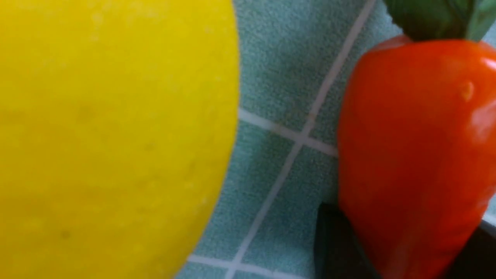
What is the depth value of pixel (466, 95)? roughly 7.3 cm
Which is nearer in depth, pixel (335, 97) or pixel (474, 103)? pixel (474, 103)
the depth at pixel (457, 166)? roughly 7.8 cm
